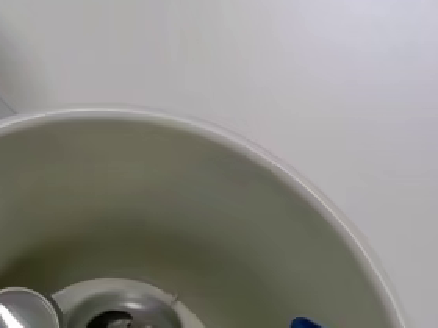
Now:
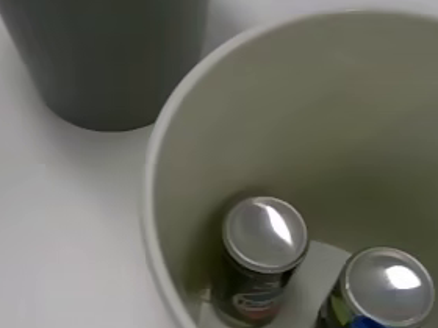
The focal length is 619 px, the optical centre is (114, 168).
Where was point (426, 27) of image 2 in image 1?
[94, 129]
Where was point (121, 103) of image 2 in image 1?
out of view
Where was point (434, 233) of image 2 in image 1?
[195, 278]
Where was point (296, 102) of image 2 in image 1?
out of view
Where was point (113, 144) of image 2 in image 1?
out of view
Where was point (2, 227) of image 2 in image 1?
out of view
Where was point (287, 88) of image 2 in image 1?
out of view
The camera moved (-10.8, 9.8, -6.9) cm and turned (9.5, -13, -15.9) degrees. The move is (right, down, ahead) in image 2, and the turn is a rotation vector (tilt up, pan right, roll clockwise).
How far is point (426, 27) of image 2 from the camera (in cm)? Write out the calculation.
In image 1: (94, 129)
Lens distortion: small
With the camera's turn undone = (94, 129) rotated by (-9.5, 13, 15.9) degrees = (232, 247)
Disparity in y = 247 - 27 = 220 px
Pixels from centre = 247 - 168 = 79 px
Depth = (focal length × move down - pixels from centre × move ahead) / disparity = (619 × 9.8 - 79 × (-6.9)) / 220 = (6066.2 - (-545.1)) / 220 = 6611.3 / 220 = 30.1 cm
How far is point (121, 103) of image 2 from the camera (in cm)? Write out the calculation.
In image 1: out of view, so can't triangulate
Depth ≈ 51.1 cm
